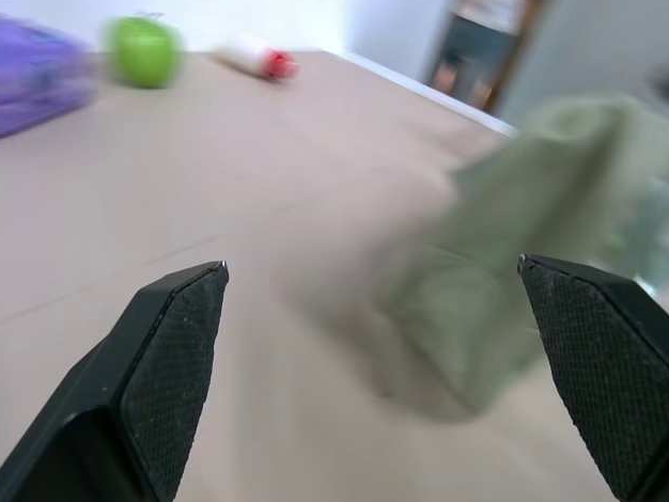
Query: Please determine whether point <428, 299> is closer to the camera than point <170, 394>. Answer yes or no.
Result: no
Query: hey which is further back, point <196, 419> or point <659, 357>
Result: It's point <196, 419>.
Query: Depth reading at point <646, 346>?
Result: 6.1 centimetres or so.
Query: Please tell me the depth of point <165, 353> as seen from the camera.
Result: Point <165, 353> sits about 6.9 centimetres away.
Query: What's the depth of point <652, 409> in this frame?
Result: Close to 6.0 centimetres.
